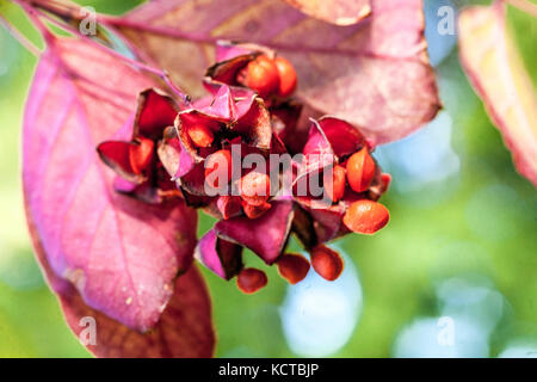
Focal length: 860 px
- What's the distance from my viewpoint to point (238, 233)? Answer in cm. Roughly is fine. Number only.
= 15
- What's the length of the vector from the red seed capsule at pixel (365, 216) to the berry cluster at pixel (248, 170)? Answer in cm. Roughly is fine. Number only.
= 2
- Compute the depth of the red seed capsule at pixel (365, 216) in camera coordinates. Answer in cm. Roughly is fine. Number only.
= 14
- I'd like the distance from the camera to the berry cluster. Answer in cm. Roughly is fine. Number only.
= 14
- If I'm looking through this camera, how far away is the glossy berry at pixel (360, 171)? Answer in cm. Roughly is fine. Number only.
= 15
